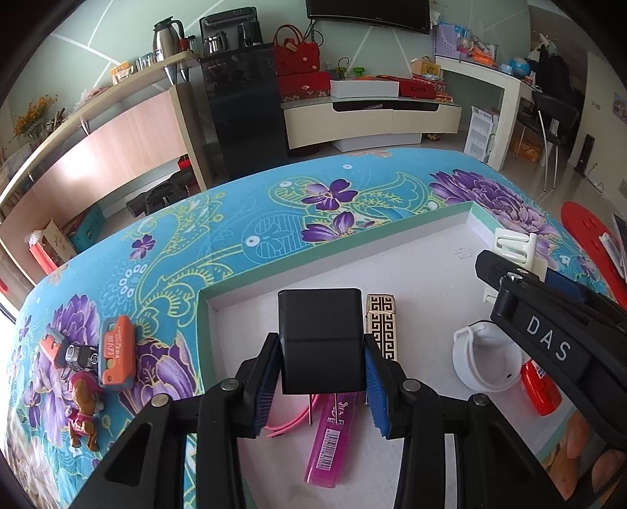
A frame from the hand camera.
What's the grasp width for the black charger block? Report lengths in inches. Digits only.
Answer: 1.4
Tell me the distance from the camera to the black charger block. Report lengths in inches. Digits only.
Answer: 4.1
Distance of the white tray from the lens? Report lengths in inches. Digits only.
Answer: 7.8
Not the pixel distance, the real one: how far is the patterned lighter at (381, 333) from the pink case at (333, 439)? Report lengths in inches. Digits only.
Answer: 3.0
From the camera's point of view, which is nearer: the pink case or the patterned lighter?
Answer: pink case
